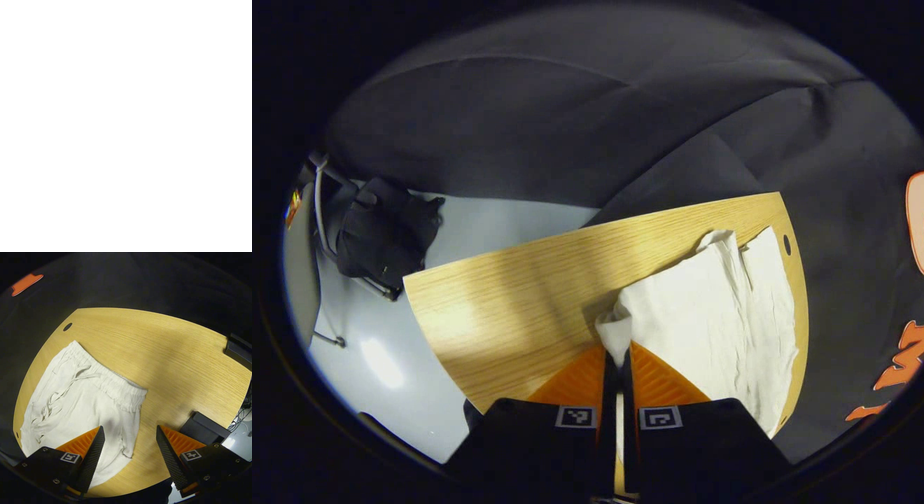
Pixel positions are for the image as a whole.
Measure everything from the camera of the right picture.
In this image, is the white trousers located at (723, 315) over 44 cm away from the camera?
No.
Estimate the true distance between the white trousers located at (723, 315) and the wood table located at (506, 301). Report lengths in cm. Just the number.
20.2
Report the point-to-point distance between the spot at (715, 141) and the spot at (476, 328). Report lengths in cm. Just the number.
65.3
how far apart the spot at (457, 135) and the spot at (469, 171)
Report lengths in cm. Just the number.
17.8
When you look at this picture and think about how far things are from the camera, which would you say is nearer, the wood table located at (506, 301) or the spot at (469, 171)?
wood table located at (506, 301)
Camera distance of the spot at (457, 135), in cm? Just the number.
38.0
